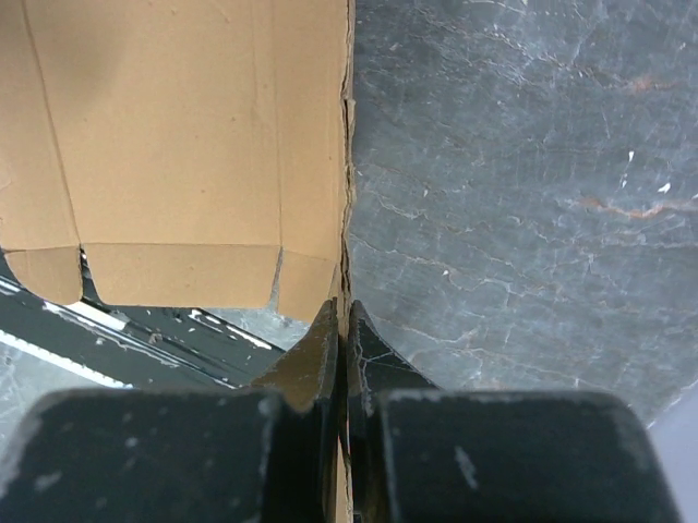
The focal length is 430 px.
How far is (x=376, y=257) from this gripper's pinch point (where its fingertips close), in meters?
0.244

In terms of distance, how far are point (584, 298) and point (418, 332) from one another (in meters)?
0.165

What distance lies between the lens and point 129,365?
0.422 meters

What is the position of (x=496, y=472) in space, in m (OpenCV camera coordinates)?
(0.011, 0.015, 0.031)

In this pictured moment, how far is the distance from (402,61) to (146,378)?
0.381 meters

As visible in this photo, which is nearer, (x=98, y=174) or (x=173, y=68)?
(x=173, y=68)

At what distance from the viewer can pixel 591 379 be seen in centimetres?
45.1

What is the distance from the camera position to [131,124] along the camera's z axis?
33.8cm

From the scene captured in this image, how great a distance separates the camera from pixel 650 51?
0.333 m

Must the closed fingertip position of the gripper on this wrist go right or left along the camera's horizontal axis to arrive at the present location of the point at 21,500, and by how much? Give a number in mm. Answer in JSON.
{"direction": "left", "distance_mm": 21}

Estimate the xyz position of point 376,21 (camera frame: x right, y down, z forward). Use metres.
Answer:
(0.021, -0.183, 0.319)

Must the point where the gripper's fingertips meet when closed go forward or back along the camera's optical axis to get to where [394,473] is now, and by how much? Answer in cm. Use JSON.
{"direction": "back", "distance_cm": 11.6}

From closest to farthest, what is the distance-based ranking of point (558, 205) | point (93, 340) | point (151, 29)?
1. point (151, 29)
2. point (558, 205)
3. point (93, 340)

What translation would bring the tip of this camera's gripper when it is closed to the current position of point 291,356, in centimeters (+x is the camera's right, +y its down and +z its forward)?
(-1.1, 0.4, -5.6)

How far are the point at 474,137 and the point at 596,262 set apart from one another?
0.171 meters

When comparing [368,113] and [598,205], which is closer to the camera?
[368,113]

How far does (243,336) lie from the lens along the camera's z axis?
418mm

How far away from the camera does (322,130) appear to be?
0.337 meters

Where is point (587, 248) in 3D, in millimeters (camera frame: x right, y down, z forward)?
(222, -13, 394)

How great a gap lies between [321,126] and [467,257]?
0.176 metres

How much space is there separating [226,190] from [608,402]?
0.354 metres

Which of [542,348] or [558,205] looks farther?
[542,348]

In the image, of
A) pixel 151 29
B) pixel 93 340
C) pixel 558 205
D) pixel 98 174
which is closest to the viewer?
pixel 151 29

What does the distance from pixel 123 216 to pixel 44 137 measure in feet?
0.273

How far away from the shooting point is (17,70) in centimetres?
32.0

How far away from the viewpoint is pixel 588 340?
43.2 cm

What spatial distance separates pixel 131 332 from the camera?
0.411 meters
